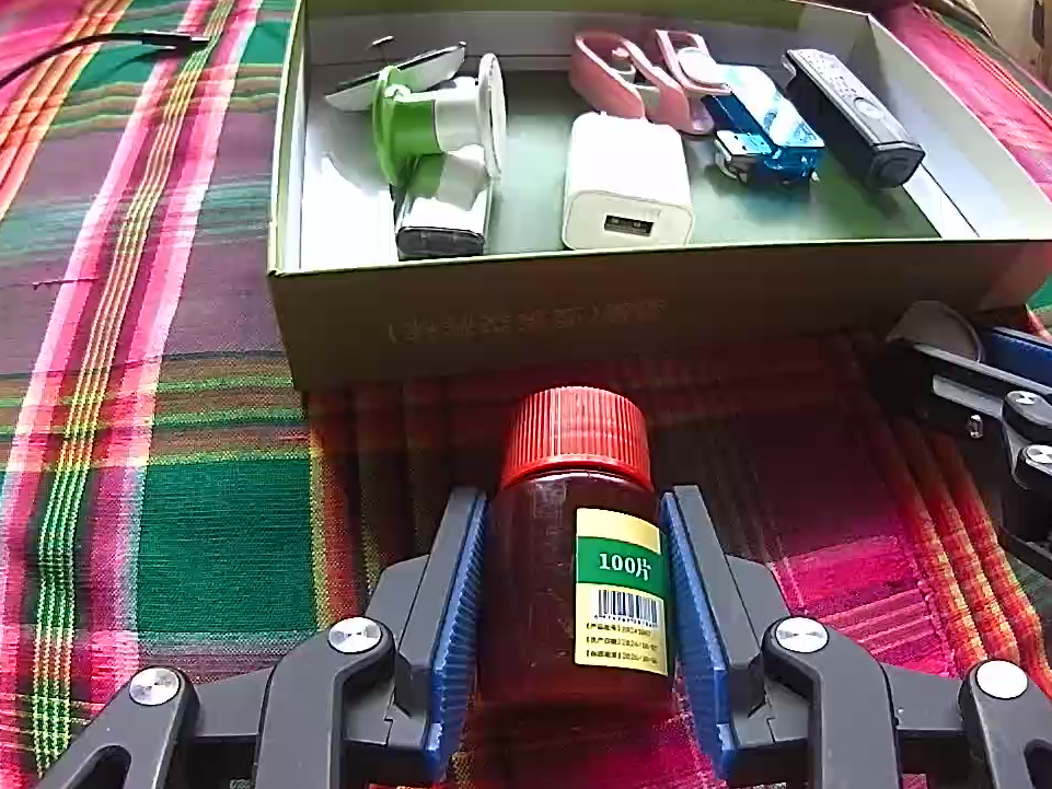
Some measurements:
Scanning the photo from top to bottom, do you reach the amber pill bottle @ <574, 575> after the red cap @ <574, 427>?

yes

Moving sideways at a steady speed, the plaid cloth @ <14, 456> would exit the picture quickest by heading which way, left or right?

left

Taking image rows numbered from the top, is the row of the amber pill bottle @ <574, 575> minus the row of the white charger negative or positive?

positive

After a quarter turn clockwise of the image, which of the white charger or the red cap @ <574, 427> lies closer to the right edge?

the white charger

